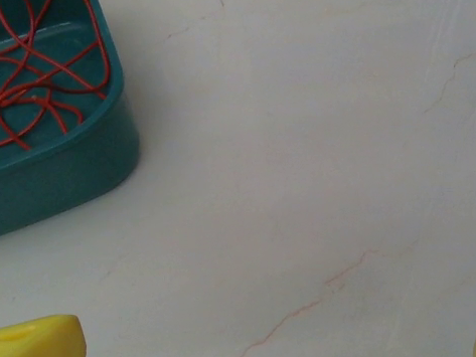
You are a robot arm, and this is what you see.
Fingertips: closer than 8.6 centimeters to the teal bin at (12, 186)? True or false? false
